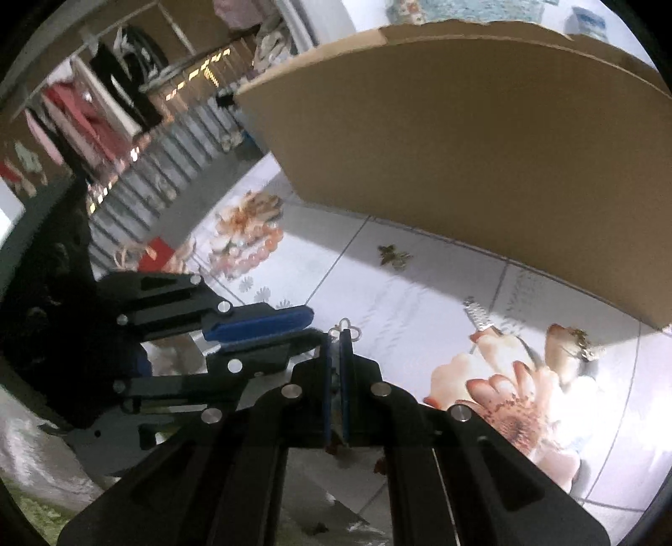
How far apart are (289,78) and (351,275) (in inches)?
4.76

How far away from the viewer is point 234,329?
0.406 ft

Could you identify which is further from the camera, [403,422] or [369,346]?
[369,346]

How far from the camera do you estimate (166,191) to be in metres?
2.011

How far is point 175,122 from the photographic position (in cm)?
178.7

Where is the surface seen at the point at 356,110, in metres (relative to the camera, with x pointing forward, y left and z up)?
(0.101, -0.011, 0.077)

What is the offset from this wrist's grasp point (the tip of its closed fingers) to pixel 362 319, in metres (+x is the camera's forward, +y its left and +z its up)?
(0.011, -0.015, 0.013)

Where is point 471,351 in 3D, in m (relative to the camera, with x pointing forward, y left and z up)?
(0.106, -0.066, -0.035)

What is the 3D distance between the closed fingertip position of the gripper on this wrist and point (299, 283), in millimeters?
60

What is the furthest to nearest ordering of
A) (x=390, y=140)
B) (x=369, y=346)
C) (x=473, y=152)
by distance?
(x=369, y=346), (x=390, y=140), (x=473, y=152)

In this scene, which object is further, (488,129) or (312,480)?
(312,480)

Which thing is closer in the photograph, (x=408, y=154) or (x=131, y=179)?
(x=408, y=154)

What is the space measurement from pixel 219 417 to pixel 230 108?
7.092 feet

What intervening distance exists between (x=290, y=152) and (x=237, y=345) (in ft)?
0.437

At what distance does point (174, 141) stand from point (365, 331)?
2.668 m

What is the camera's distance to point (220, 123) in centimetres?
207.5

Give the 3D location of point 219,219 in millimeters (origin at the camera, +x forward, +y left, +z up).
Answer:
(273, 132, 67)

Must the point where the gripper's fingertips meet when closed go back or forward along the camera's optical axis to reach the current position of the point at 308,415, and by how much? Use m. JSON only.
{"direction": "back", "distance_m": 0.057}

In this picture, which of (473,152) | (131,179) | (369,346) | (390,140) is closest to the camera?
(473,152)

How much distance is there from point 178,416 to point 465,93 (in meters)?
0.167

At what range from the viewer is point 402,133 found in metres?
0.099

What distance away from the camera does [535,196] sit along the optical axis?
7.7 cm

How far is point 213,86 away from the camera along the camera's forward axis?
1.828 metres

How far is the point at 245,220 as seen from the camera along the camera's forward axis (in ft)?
0.818

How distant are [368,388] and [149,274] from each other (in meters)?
0.140

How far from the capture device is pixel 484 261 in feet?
0.416

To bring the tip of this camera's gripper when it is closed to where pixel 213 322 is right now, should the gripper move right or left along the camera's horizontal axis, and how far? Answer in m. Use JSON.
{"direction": "left", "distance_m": 0.064}
